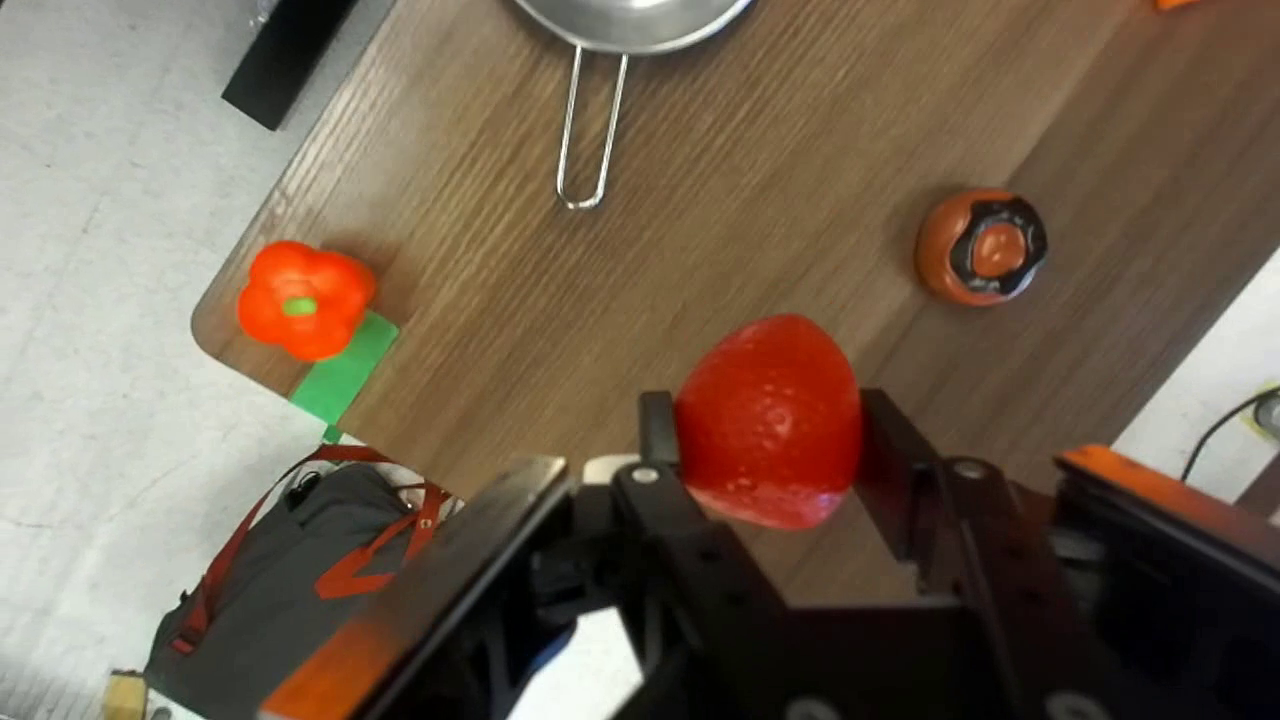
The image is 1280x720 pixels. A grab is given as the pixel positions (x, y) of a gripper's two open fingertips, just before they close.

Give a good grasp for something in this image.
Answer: [[951, 319], [993, 168]]

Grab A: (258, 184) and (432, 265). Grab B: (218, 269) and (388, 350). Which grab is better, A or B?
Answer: B

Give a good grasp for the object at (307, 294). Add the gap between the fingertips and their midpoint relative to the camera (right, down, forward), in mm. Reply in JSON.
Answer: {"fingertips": [[230, 268], [390, 325]], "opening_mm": 66, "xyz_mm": [-138, -27, 309]}

